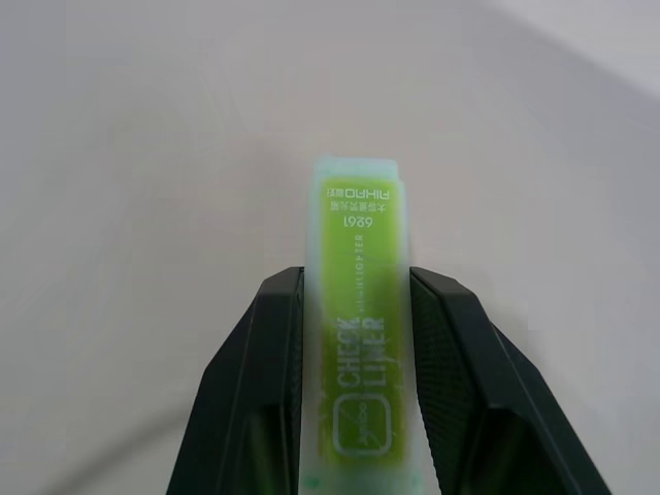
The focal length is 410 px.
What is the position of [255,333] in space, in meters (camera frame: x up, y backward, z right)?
(-0.014, -0.069, -0.012)

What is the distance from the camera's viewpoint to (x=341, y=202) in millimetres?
100

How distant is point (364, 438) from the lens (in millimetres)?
79

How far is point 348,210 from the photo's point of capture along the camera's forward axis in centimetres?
9.9

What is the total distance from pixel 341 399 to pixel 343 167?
57 millimetres

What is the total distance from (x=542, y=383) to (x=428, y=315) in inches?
0.90

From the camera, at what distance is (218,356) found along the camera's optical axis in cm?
6.7

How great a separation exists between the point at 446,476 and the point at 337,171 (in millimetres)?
72

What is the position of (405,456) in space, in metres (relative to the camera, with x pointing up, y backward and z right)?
(-0.040, -0.079, 0.015)

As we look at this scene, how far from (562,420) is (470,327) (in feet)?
0.062

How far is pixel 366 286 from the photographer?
3.54 inches

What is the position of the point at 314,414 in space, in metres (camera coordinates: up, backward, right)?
(-0.033, -0.081, -0.003)

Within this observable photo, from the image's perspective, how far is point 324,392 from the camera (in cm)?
8.2

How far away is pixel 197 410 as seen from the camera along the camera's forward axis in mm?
61

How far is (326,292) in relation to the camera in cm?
9.0

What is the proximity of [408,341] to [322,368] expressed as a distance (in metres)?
0.019

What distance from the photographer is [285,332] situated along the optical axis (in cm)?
6.9
